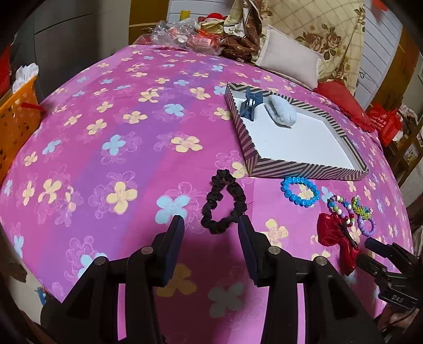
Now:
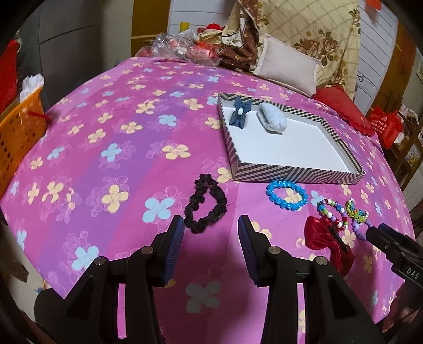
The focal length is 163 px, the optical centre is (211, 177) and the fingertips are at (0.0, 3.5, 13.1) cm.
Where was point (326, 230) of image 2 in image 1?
[336, 226]
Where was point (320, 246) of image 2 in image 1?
[331, 242]
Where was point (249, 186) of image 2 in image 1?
[265, 182]
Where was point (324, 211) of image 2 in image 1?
[335, 208]
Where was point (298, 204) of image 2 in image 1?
[311, 200]
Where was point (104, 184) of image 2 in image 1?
[108, 181]
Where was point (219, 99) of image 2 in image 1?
[228, 89]
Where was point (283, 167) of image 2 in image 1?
[300, 163]
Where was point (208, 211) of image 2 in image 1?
[228, 210]
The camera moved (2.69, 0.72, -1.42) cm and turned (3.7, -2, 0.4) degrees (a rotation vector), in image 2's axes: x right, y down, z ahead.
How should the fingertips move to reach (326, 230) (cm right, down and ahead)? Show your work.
Same point in image 1: (336, 226)
Lens distortion: too large to triangulate
Estimated depth ≈ 17.9 cm
Right of the camera ≈ 16.1 cm
Down from the camera ≈ 7.4 cm
Offset = (right, down, depth) - fingertips = (16.1, 7.4, 17.9) - (0.0, 3.5, 13.1) = (16.1, 3.9, 4.8) cm
If I closed now, would that point be between the fingertips? no
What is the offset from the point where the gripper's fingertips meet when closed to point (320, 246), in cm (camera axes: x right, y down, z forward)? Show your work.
Same point in image 1: (331, 242)
Lens distortion: too large to triangulate
Estimated depth ≈ 16.9 cm
Right of the camera ≈ 14.6 cm
Down from the camera ≈ 9.2 cm
Offset = (right, down, depth) - fingertips = (14.6, 9.2, 16.9) - (0.0, 3.5, 13.1) = (14.6, 5.7, 3.8) cm
If I closed now, would that point be between the fingertips? no
